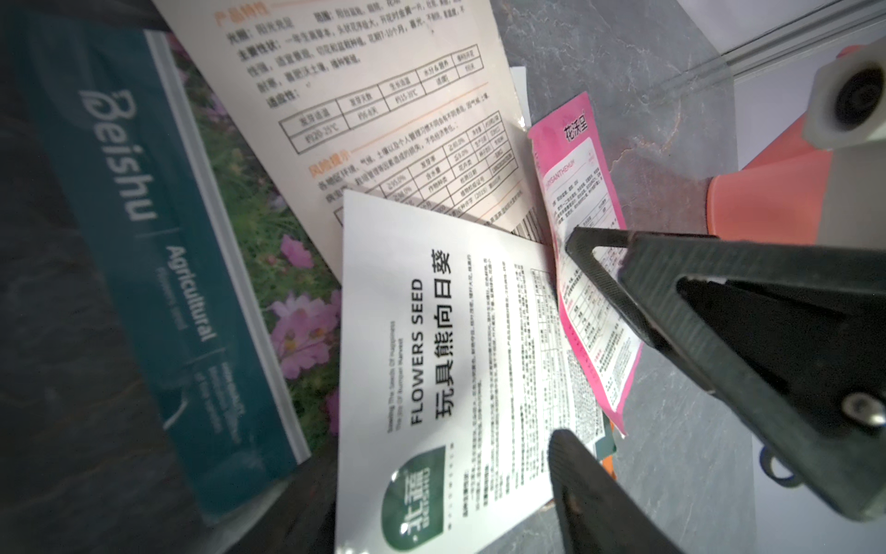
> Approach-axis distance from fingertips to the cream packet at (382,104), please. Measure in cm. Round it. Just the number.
6
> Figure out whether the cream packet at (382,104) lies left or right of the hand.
left
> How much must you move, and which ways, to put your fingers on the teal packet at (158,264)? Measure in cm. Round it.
left: 7, up: 6 and forward: 1
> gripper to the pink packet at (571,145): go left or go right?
right
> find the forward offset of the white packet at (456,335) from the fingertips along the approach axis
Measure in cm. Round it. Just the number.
3
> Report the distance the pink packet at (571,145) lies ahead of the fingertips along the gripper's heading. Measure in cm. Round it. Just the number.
14
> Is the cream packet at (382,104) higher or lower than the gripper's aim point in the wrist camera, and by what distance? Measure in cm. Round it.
up: 9
